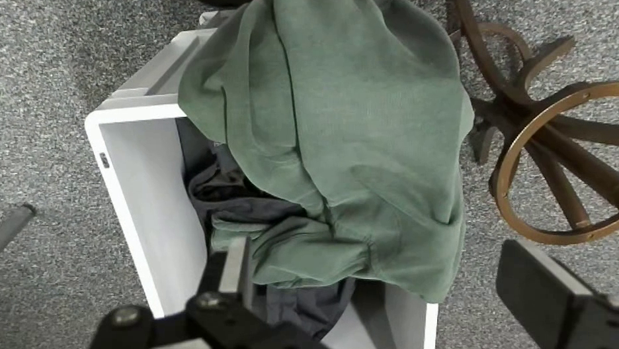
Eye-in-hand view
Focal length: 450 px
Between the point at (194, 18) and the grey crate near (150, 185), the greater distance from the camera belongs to the point at (194, 18).
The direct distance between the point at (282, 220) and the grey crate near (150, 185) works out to 24 cm.
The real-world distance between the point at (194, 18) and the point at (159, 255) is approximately 72 cm.
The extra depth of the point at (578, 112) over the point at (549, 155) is 45 cm.
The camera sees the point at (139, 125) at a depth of 57 cm.
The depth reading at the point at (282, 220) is 76 cm.
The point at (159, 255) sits 60 cm from the camera.
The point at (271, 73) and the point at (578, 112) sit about 114 cm from each other.
